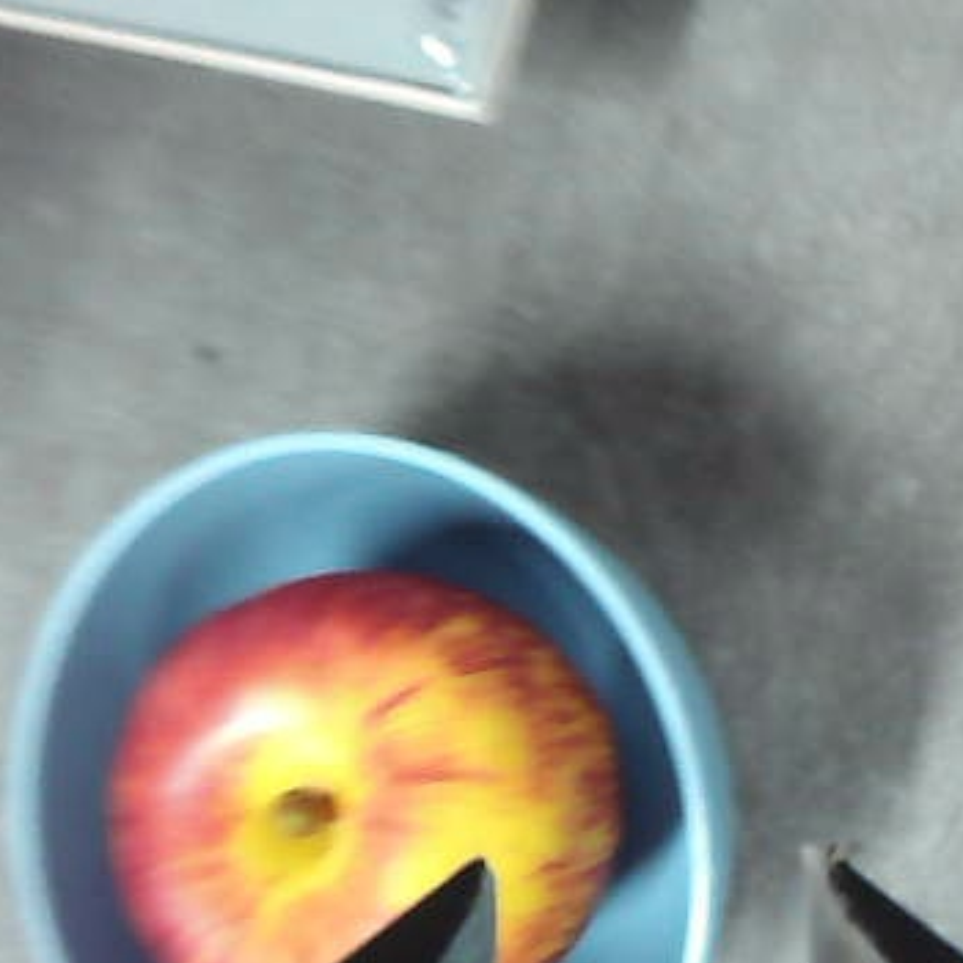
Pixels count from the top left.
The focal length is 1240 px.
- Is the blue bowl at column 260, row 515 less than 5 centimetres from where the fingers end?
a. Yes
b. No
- b. No
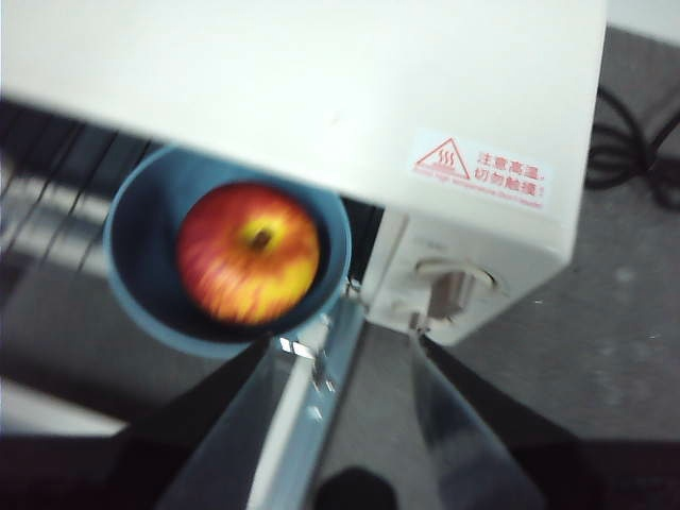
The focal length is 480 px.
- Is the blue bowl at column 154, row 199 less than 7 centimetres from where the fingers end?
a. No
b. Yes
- a. No
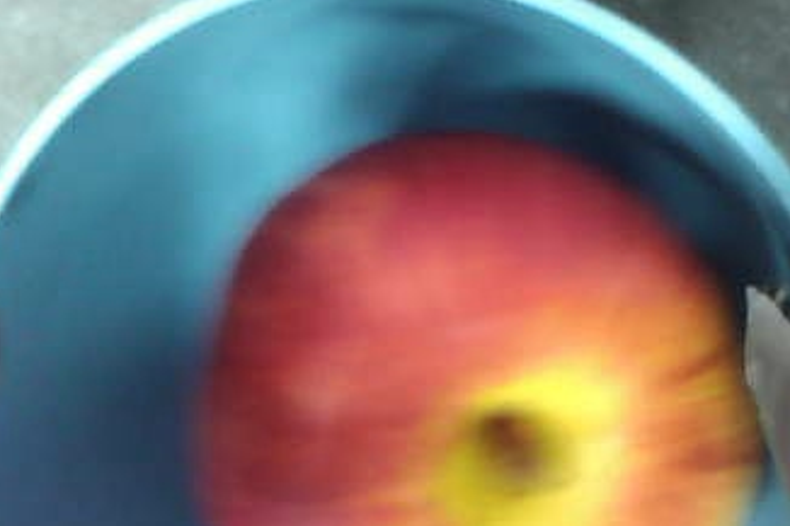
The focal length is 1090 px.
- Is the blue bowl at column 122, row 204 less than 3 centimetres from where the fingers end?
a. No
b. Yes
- a. No
